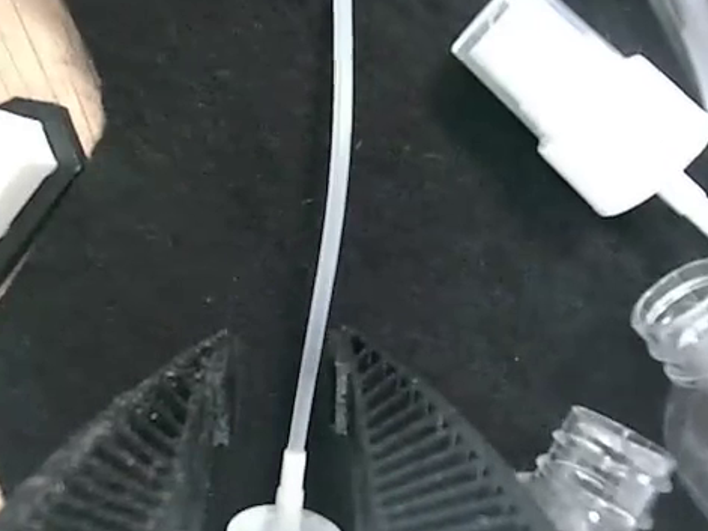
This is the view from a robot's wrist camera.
I'm curious how long the white spray cap near (615, 125) is.
1) 0.6 cm
2) 2.2 cm
3) 1.1 cm
4) 4.3 cm
Answer:
4
How do the white spray cap near (615, 125) and the black cloth near (481, 270) compare, which is closer to the camera?
1) the white spray cap
2) the black cloth
Answer:
1
What's the camera's distance to the bottle near (597, 483)?
1) 11.9 cm
2) 21.0 cm
Answer:
1
distance from the bottle near (597, 483) to the black cloth near (481, 270)?
1) 4.3 cm
2) 1.0 cm
3) 2.0 cm
4) 0.4 cm
Answer:
1
